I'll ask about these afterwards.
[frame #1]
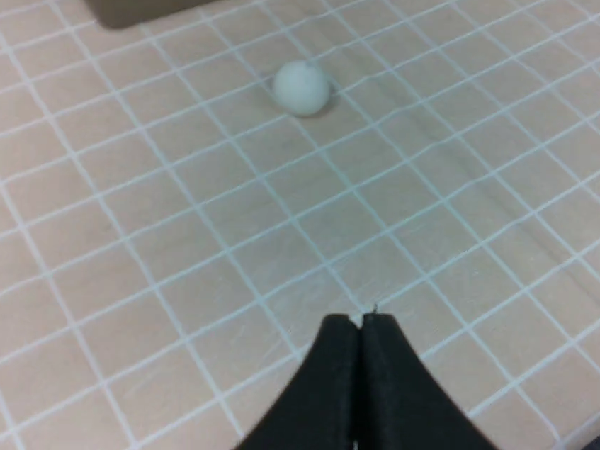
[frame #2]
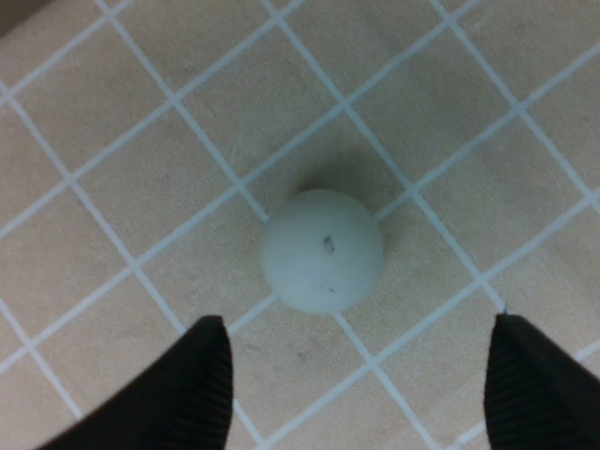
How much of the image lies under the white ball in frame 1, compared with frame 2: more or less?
more
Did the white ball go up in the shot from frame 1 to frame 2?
no
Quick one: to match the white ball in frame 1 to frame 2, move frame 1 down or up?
down
